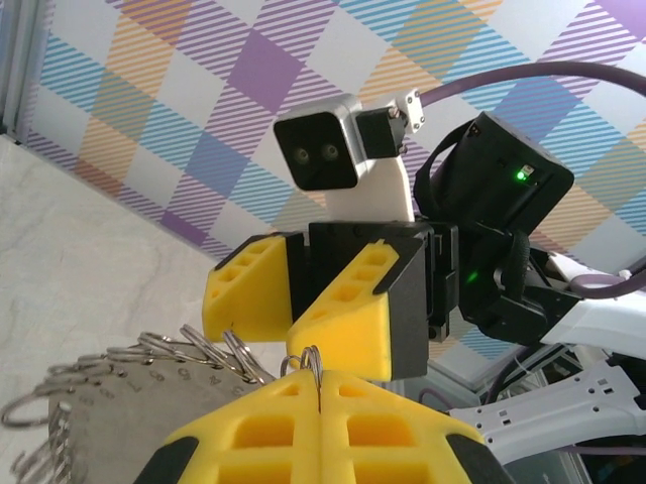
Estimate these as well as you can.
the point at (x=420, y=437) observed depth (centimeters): 6.3
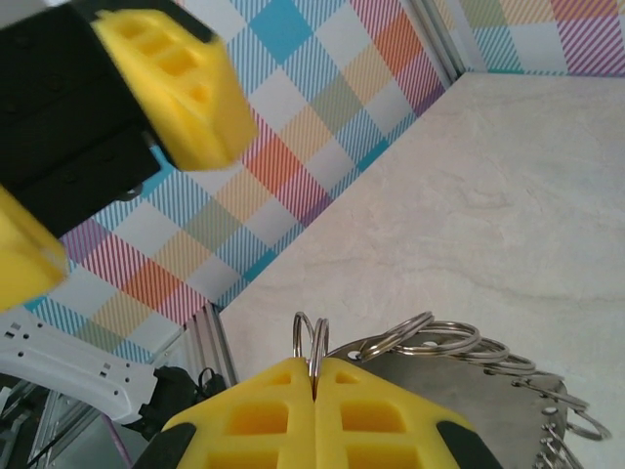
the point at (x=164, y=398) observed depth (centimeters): 48.6
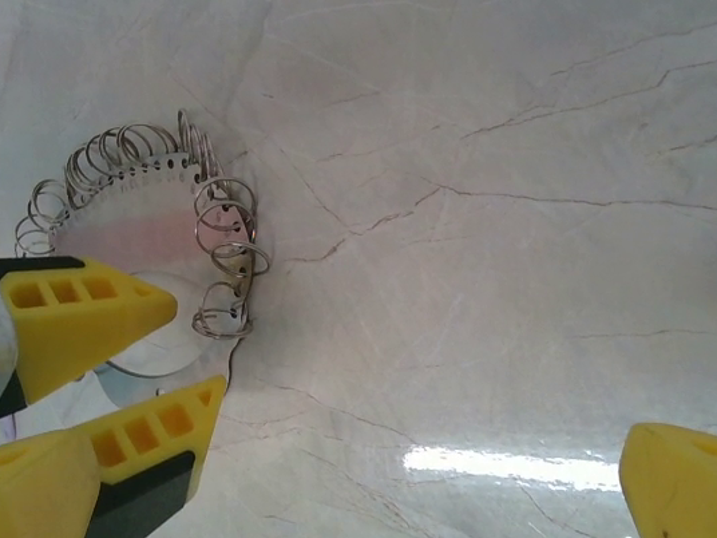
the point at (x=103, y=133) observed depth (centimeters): 25.2
